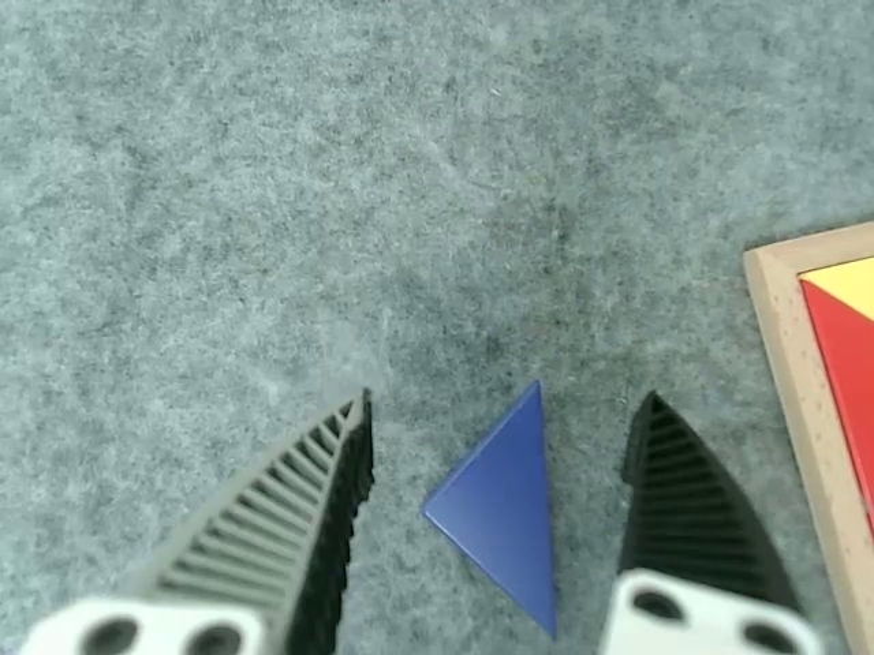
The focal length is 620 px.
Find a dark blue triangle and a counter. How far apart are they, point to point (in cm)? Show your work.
Dark blue triangle: pixel (501, 512), depth: about 16.5 cm
Counter: pixel (272, 164), depth: about 18.4 cm
Offset across the image: about 11.8 cm
Depth offset = 18.4 - 16.5 = 1.9 cm
Distance = sqrt(offset across the image^2 + depth offset^2) = sqrt(11.8^2 + 1.9^2) = 12.0 cm
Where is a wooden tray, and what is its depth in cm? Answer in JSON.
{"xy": [781, 328], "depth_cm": 17.3}
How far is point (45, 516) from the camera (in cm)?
17.0
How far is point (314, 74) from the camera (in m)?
0.187
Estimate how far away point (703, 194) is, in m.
0.186
